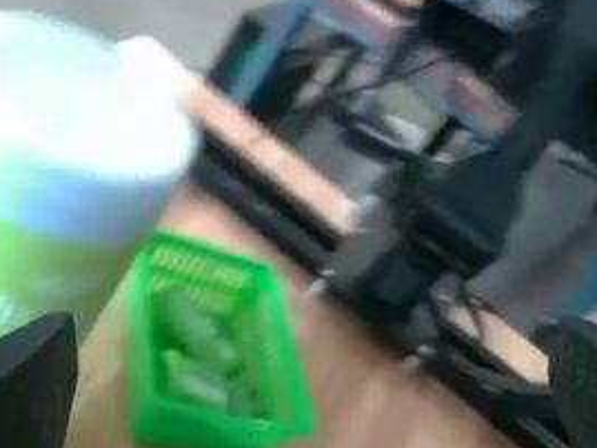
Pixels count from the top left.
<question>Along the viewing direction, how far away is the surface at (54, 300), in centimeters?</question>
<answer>27.6 cm.</answer>
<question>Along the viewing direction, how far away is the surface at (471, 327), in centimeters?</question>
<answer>75.6 cm.</answer>
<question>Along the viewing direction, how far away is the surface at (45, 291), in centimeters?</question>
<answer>27.1 cm.</answer>
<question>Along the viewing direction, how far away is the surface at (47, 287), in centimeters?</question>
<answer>26.9 cm.</answer>
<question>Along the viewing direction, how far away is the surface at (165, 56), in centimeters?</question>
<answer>84.5 cm.</answer>
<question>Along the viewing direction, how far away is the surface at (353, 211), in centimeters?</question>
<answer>84.1 cm.</answer>
